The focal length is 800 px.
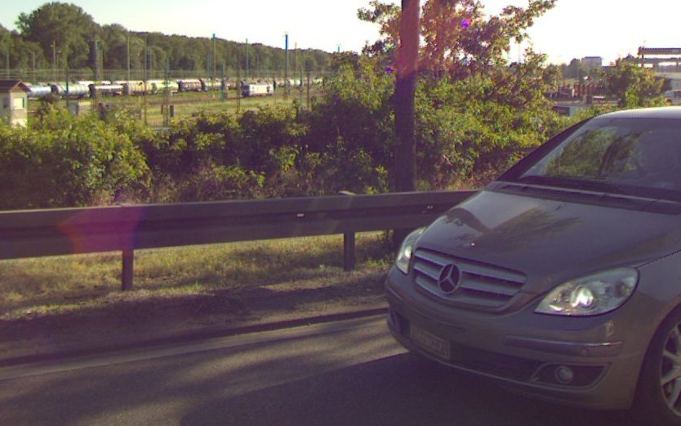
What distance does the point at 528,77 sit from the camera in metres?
15.7

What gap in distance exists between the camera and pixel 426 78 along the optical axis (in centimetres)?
1409

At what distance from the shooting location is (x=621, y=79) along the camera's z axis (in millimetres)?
24930

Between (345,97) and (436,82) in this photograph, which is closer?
(345,97)

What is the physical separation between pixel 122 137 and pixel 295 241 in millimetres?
3413

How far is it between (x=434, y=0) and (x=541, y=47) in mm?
2514

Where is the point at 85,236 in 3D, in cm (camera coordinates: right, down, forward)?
(-173, 15, 544)

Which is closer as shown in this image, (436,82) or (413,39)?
(413,39)

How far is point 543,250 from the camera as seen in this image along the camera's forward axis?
5.01 m

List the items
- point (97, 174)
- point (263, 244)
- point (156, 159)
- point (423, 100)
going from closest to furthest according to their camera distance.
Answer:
point (263, 244) → point (97, 174) → point (156, 159) → point (423, 100)

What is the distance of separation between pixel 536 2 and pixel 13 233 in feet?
43.9

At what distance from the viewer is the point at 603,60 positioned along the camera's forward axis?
25914 mm

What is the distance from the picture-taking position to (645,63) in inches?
973

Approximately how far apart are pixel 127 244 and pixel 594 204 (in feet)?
10.4

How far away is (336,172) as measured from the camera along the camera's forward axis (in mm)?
11561

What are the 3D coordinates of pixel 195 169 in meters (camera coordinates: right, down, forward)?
(-1.90, -0.55, 10.45)

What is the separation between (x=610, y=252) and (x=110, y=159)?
7017 millimetres

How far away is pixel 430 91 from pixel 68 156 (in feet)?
22.1

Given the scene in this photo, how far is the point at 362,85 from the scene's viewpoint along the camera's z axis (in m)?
12.6

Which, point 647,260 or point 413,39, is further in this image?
point 413,39

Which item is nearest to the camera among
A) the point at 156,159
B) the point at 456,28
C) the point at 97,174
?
the point at 97,174

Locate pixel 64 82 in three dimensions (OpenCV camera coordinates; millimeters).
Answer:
(-25466, -11447, 72466)

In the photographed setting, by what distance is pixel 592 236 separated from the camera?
4.84 metres
